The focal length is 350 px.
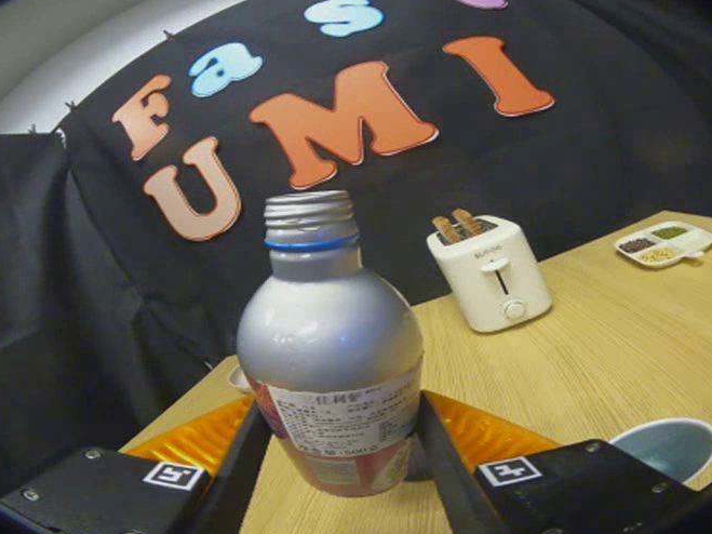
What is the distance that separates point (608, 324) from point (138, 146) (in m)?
1.321

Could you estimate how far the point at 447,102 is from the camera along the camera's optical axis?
68.8 centimetres

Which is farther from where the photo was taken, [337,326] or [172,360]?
[172,360]

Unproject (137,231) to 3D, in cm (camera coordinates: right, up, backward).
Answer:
(-76.2, 14.7, -107.0)

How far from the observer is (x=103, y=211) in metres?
1.058

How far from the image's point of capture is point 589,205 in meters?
0.660

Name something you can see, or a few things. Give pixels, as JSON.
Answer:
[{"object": "small white divided dish", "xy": [665, 244]}, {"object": "pale blue cup", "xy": [670, 444]}, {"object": "light wooden table", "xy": [635, 357]}]

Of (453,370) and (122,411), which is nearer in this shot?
(453,370)

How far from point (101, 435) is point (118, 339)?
1.293ft

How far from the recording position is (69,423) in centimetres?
71.2

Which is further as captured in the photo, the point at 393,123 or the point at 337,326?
the point at 393,123

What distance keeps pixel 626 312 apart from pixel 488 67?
0.639 meters

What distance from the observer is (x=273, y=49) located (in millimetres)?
751

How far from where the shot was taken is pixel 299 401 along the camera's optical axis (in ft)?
0.350

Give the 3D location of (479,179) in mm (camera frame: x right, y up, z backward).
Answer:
(275, 220, -731)

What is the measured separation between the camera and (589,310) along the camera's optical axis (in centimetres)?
38.5

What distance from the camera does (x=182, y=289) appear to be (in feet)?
3.732

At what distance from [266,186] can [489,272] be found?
0.672 metres
